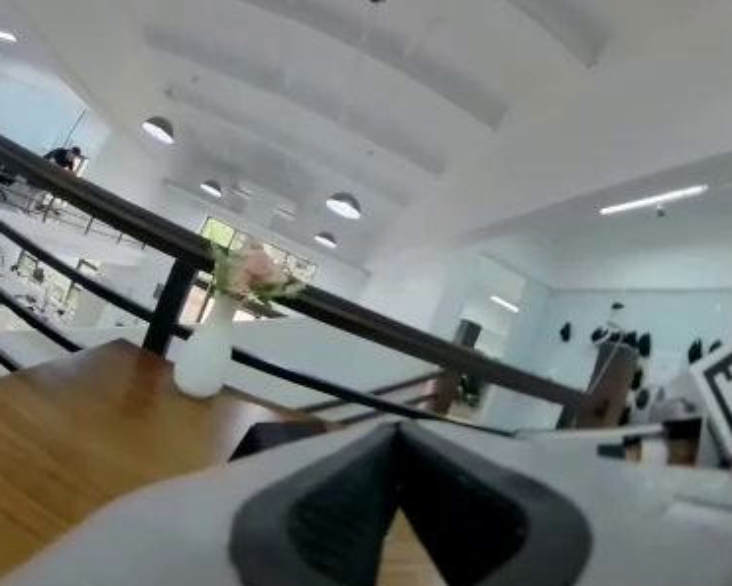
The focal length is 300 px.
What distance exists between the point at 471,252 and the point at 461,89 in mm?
2129

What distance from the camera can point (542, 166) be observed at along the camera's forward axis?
2312mm

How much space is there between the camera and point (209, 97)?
4.33 metres

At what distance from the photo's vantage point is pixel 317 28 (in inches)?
107.42

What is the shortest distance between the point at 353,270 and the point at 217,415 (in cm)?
577.3

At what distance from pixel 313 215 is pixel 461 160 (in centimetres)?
341.8

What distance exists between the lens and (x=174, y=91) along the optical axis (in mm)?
4302

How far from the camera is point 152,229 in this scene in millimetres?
657

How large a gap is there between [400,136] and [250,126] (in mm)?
2741

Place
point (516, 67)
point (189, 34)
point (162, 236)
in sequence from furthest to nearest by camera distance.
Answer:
point (189, 34), point (516, 67), point (162, 236)

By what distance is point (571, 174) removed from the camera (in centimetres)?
195.5

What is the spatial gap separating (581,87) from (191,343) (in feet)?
10.77

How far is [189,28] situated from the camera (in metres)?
3.01

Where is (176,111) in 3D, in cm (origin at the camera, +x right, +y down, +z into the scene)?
(-369.5, -344.0, 464.2)

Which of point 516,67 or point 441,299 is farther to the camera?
point 441,299

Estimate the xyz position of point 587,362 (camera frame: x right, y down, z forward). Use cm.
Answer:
(291.9, 96.2, 332.8)

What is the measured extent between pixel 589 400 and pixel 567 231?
12.029 ft

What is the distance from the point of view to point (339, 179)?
18.481ft

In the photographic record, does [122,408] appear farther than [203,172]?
No

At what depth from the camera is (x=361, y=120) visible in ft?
13.50

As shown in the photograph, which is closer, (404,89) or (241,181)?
(404,89)

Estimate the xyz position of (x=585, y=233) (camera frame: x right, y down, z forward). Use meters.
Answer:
(3.149, -0.847, 3.605)

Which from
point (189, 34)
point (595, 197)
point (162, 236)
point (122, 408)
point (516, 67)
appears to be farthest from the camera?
point (189, 34)
